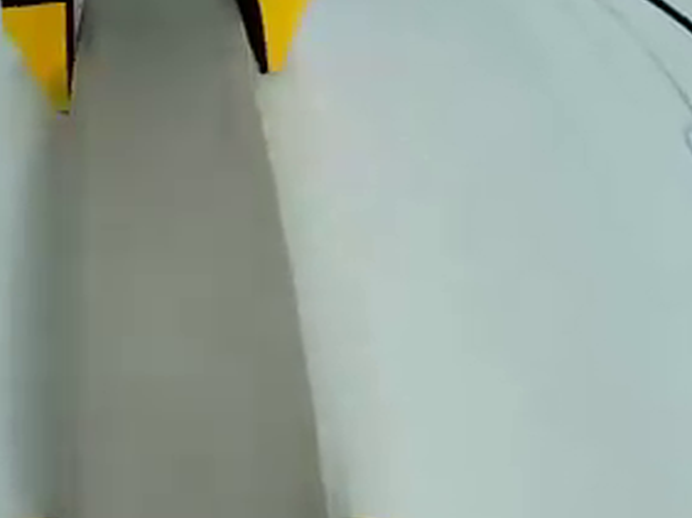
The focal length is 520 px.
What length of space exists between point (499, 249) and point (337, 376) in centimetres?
7.5

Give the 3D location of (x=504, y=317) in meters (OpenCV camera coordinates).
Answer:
(0.052, 0.018, 0.163)

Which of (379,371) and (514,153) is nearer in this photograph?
(379,371)

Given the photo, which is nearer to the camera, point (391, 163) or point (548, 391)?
point (548, 391)

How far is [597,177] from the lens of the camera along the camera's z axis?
0.21 m

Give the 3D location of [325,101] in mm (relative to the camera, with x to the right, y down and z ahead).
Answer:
(-6, -59, 189)

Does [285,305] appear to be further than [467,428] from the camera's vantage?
No

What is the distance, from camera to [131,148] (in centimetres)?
12.2

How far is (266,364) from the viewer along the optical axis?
0.10 m

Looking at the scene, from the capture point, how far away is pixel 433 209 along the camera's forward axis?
17.6cm

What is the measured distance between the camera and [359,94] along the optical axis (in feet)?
0.64

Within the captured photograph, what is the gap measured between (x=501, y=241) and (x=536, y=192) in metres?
0.03

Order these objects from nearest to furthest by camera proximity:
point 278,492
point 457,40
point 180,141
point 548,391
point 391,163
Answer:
point 278,492
point 180,141
point 548,391
point 391,163
point 457,40

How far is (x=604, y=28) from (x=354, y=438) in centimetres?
31.0

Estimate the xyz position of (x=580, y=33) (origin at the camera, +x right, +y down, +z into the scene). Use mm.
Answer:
(152, -136, 275)

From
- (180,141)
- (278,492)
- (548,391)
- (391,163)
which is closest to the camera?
(278,492)

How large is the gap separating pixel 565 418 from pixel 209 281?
0.12 metres

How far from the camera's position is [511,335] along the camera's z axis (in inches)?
6.32

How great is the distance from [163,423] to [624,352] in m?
0.16

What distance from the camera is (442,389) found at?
0.15m

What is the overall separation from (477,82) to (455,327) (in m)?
0.12

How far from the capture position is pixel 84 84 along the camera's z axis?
13.1 centimetres

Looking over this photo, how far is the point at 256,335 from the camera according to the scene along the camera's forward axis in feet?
0.35
